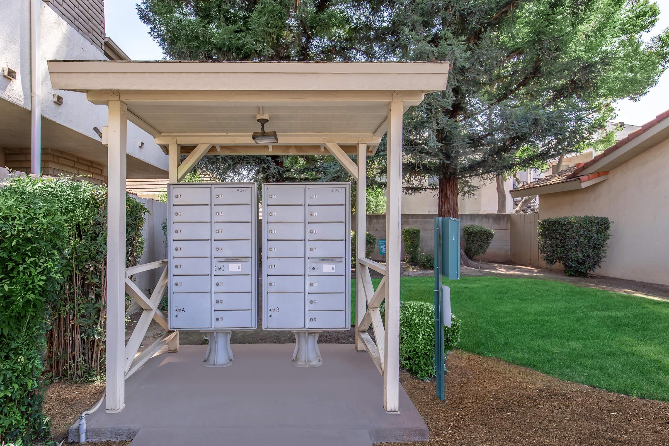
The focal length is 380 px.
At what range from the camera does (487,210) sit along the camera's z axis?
21375 millimetres

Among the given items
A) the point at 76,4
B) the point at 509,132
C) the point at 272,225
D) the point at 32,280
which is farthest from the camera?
the point at 509,132

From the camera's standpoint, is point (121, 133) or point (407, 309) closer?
point (121, 133)

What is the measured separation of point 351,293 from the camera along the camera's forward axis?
765 cm

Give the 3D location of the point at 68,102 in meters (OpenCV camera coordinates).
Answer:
(-3.72, -1.68, 5.25)

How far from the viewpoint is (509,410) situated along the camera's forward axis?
3.08 m

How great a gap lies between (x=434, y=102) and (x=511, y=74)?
9.50ft

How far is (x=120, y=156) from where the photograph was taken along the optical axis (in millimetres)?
2867

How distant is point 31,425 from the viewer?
240cm

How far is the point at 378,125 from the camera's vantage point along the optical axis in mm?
3818

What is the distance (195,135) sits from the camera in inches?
162

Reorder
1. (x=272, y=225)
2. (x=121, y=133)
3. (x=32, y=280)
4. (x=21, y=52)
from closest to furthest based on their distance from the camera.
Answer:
(x=32, y=280) < (x=121, y=133) < (x=272, y=225) < (x=21, y=52)

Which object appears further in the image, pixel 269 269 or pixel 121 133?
pixel 269 269

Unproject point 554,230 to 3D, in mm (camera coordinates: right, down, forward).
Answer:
(5455, 190, 9297)

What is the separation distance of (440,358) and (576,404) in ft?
3.93

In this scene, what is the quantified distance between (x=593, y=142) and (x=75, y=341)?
15.1 metres

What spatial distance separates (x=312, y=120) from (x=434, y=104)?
530 cm

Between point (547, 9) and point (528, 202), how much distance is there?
12.9 m

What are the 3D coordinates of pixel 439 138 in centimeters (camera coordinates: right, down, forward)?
(245, -197, 874)

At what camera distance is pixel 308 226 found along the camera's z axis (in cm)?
372

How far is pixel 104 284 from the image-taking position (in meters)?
3.52

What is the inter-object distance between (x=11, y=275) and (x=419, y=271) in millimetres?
8855

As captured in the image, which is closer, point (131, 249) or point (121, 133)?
point (121, 133)
